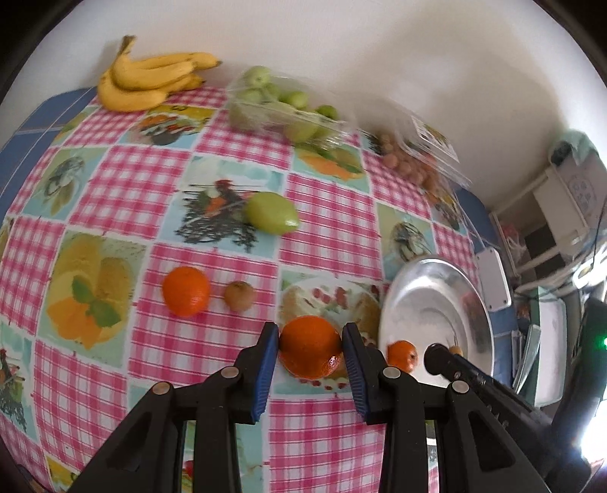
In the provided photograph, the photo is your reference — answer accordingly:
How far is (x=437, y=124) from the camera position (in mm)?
372

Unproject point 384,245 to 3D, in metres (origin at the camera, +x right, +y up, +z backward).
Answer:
(0.098, 0.027, -0.287)

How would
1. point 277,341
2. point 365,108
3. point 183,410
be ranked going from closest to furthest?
point 183,410
point 277,341
point 365,108

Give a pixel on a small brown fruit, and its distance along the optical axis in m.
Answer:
(239, 296), 0.177 m

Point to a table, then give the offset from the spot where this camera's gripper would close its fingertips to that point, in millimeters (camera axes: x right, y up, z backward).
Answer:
[235,167], offset (-86, 153, -118)

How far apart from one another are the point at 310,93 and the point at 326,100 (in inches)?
1.25

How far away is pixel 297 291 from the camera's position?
0.221 metres

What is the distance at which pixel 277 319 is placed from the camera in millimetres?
204

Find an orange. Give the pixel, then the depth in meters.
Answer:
[309, 351], 0.113 meters

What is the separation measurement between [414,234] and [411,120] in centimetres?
21.3

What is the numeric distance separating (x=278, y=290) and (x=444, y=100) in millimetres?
482

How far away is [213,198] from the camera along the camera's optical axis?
0.741 ft

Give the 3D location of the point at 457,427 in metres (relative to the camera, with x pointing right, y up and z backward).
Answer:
(0.044, -0.047, -0.046)

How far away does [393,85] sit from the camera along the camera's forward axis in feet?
1.035

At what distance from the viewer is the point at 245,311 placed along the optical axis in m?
0.196

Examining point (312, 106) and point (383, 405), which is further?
point (312, 106)

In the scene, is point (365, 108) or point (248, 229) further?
point (365, 108)

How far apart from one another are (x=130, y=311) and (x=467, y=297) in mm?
416

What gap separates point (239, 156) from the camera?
258 millimetres

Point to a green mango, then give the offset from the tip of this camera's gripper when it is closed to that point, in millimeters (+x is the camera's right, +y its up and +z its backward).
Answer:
[271,212], offset (-33, 85, -76)

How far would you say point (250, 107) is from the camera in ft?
0.760
